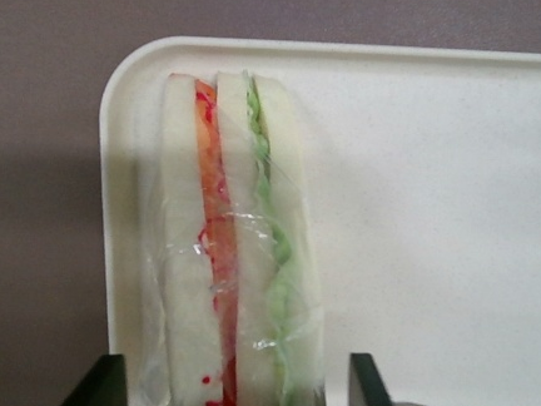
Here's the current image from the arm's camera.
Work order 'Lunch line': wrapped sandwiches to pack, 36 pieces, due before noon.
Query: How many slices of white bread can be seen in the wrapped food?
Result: There are three slices of bread.
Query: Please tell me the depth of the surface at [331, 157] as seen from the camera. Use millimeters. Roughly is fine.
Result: 209 mm.
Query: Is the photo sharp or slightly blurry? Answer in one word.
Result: Blurry
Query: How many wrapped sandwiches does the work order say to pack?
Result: 36 pieces
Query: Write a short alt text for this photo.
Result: A sandwich in clear plastic wrap lies on a pale tray, with the tips of a gripper at the bottom edge.
